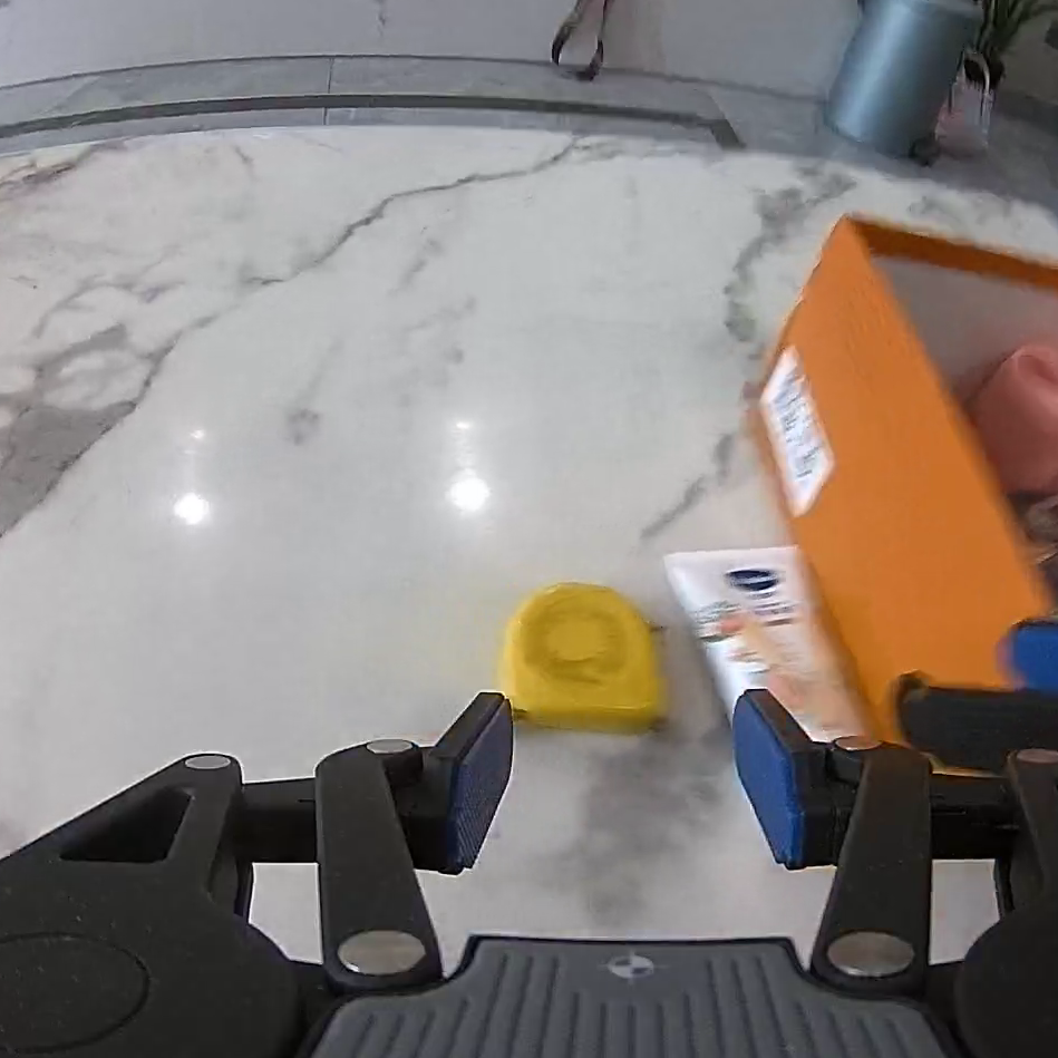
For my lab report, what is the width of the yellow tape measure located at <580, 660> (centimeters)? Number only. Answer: 5.2
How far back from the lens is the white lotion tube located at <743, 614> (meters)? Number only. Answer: 0.307
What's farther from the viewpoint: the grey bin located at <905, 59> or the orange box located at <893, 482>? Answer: grey bin
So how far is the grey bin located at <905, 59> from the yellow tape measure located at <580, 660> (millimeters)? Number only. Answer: 1666
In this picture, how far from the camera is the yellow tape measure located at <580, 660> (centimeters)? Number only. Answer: 26.6
